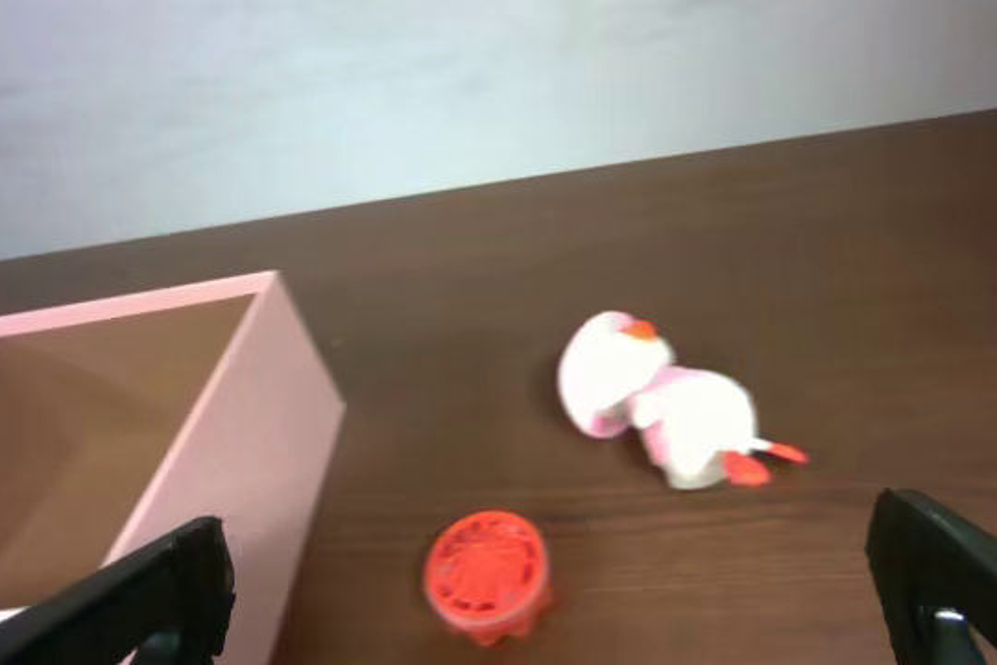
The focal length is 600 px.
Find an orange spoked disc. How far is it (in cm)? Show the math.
Pixel: (490, 556)
Edges: (425, 578), (547, 578)
Size in the image = 547 - 425 = 122 px
Real size ~ 5.1 cm
Distance = focal length * real size / size in the image = 600 * 5.1 / 122 = 25.1 cm
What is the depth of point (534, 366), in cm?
38.1
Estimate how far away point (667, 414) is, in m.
0.27
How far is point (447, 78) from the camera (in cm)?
56.1
